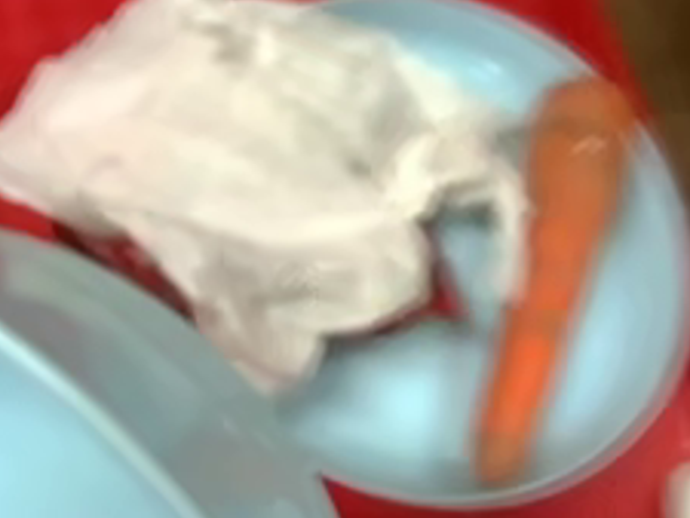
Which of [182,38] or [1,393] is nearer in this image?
[1,393]

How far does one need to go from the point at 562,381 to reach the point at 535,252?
4.8 cm

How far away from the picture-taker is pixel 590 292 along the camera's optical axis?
359mm

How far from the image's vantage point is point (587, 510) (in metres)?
0.328

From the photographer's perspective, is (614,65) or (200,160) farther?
(614,65)

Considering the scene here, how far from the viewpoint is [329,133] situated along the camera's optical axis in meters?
0.313

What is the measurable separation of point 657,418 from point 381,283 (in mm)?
121

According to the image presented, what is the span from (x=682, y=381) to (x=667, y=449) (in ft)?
0.089

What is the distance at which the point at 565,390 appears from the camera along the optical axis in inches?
13.44

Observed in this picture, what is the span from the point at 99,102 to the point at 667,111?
23.1 cm

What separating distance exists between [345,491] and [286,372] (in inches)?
2.25

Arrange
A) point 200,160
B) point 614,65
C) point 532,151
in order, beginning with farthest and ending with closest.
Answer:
1. point 614,65
2. point 532,151
3. point 200,160

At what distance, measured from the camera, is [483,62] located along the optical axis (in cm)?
37.5

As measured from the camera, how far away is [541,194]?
1.109 feet

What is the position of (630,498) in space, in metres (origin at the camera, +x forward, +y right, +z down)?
(0.333, 0.098, 0.082)

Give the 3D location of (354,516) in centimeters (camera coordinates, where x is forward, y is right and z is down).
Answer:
(31.0, 0.3, 8.2)

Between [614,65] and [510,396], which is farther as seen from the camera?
[614,65]

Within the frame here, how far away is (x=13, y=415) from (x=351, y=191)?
0.665 feet

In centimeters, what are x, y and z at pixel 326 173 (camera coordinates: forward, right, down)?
(30.8, -0.5, -2.5)

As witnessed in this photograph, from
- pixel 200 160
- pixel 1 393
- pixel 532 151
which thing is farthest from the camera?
pixel 532 151

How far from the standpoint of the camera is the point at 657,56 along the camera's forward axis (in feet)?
1.376

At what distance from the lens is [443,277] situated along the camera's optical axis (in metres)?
0.347

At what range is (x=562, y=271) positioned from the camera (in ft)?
1.073
